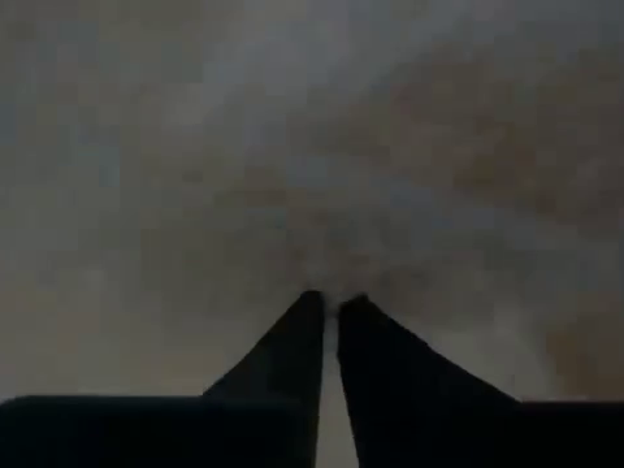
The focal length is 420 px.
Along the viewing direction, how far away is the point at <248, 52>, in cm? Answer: 10.9
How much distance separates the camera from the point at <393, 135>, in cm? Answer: 11.3
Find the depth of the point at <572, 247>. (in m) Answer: 0.117
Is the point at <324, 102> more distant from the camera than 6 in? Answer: Nope
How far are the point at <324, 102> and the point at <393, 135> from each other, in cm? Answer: 2.0
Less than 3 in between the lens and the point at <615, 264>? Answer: Nope
